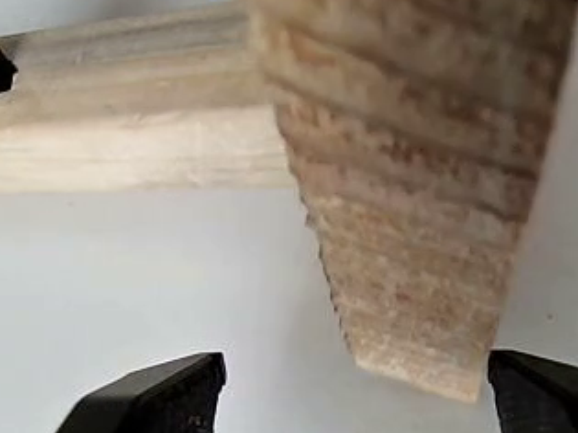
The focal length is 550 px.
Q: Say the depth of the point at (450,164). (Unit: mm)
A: 61 millimetres from the camera.
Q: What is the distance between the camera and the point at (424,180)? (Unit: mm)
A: Close to 64 millimetres.
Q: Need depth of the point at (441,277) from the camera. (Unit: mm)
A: The depth is 75 millimetres.
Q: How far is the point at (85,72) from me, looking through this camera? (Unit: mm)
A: That's 151 millimetres.
